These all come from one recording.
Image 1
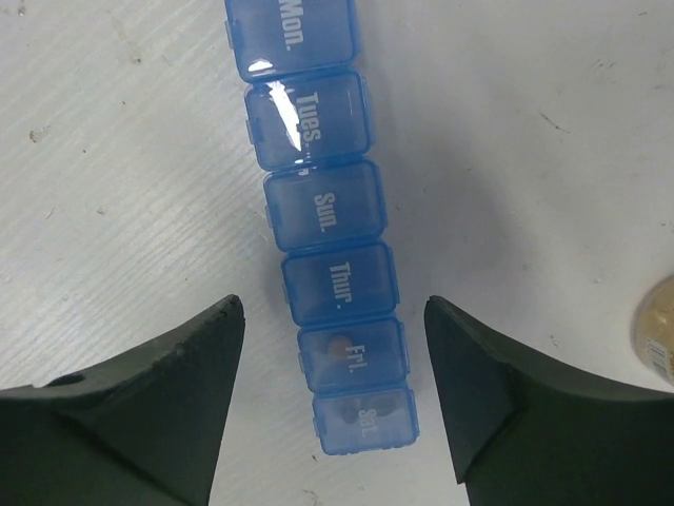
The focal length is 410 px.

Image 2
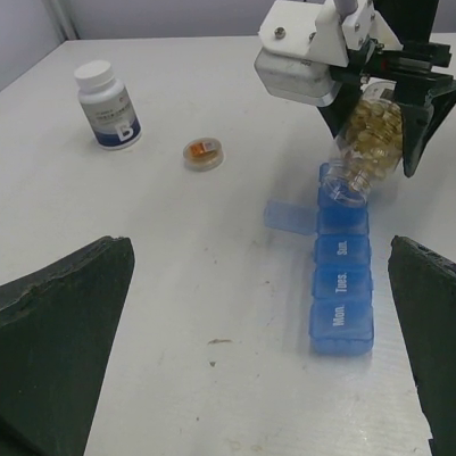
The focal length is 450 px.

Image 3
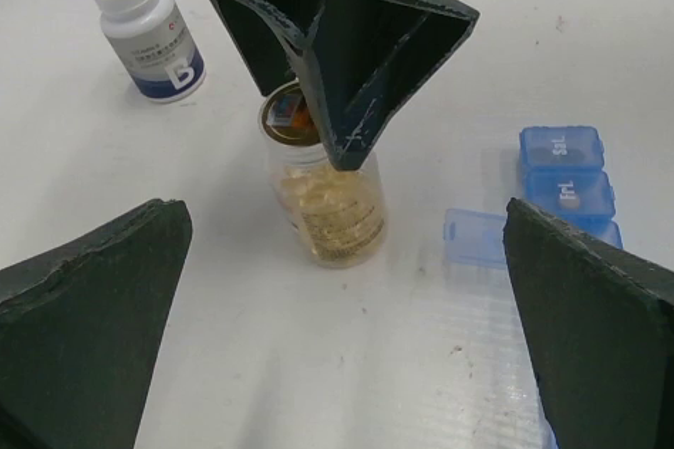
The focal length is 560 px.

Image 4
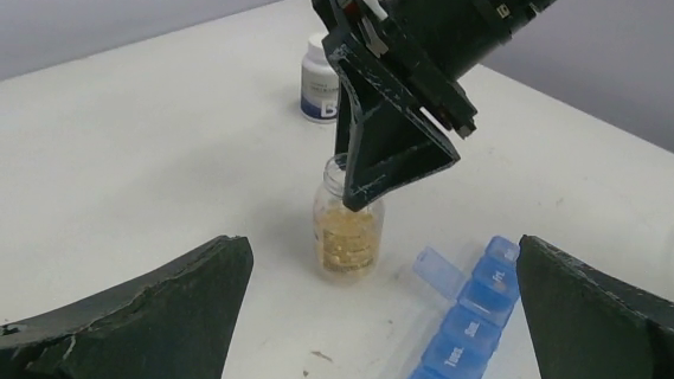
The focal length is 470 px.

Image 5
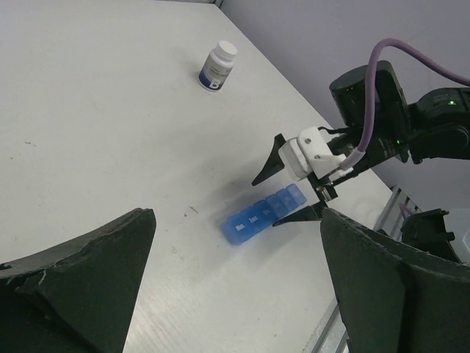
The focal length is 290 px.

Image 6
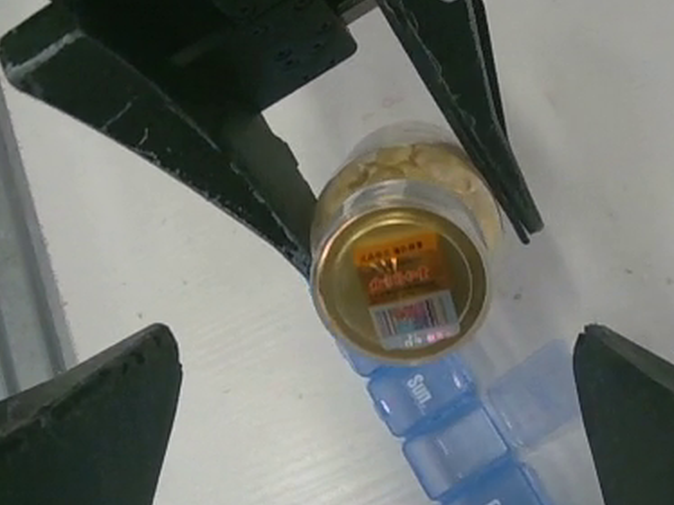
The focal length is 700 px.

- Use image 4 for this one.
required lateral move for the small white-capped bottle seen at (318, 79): left
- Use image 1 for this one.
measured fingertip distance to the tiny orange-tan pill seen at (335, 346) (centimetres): 1.6
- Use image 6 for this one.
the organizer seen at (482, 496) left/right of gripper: right
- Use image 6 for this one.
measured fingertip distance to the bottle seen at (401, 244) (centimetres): 2.1
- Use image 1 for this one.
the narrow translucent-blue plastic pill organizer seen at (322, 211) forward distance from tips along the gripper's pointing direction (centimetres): 2.0
